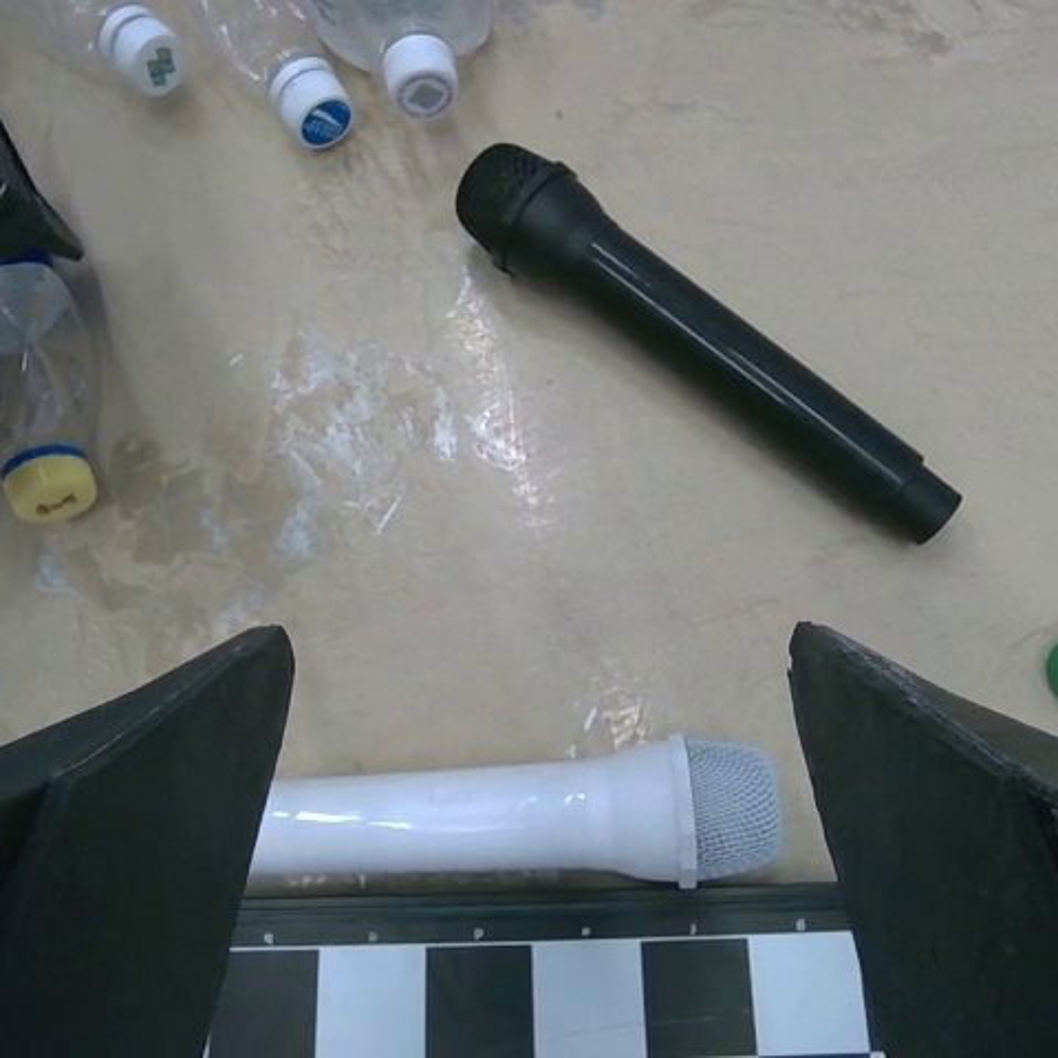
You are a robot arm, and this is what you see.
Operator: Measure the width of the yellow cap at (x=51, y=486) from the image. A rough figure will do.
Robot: roughly 0.03 meters
